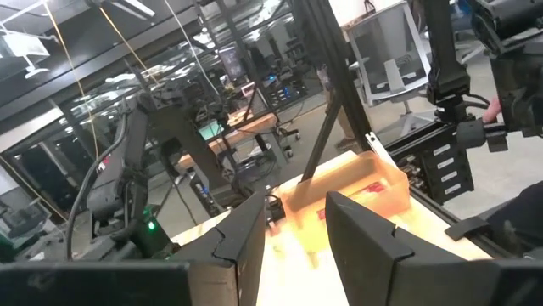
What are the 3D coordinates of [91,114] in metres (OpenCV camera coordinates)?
(-2.803, -0.637, 4.195)

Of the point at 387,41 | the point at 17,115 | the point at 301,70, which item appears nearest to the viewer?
the point at 301,70

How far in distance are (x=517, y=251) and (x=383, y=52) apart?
242.7cm

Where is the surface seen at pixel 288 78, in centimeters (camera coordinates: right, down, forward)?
(11.2, -58.1, 207.6)

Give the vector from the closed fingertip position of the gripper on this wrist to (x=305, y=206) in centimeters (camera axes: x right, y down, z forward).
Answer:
(7.4, 11.0, 59.9)

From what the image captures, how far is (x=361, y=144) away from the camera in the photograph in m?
0.704

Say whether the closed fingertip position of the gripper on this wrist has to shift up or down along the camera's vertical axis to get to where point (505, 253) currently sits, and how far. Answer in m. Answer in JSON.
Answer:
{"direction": "down", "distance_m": 0.120}

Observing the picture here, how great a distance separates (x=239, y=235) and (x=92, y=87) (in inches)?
193.48

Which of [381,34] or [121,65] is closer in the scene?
[381,34]

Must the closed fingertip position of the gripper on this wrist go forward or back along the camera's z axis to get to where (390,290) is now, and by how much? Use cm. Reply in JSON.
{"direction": "back", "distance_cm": 4.9}

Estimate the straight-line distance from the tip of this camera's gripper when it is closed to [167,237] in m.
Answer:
0.383

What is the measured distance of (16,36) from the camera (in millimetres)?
3639

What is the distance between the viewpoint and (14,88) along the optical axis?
3.998 metres

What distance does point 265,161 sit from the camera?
323.5 cm

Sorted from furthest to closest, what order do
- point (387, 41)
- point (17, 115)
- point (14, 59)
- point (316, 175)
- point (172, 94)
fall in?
point (17, 115) > point (14, 59) > point (387, 41) > point (316, 175) > point (172, 94)

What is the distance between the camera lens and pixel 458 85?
0.672m

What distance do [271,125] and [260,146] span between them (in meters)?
1.655

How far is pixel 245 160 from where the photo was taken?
138.76 inches

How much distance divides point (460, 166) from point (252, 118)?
1.598 meters

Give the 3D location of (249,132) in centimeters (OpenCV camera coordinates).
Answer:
(-17.8, -17.3, 202.6)

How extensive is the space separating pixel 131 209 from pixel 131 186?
0.035 m

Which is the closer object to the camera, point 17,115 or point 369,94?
point 369,94

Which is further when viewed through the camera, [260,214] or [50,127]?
[50,127]

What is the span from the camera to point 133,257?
0.368 meters

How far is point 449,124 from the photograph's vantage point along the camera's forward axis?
28.21 inches

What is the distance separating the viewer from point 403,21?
2335 millimetres

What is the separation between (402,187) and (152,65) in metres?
4.174
